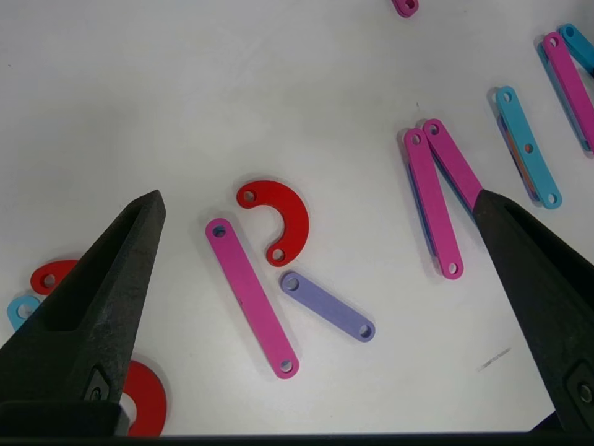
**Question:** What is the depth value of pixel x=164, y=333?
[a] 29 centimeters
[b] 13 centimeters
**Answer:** [a] 29 centimeters

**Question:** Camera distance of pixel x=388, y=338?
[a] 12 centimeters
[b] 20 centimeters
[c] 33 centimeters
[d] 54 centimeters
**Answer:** [c] 33 centimeters

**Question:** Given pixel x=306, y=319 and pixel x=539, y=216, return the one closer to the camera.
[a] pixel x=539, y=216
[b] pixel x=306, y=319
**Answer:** [b] pixel x=306, y=319

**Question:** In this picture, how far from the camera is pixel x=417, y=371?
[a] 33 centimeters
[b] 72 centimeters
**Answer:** [a] 33 centimeters

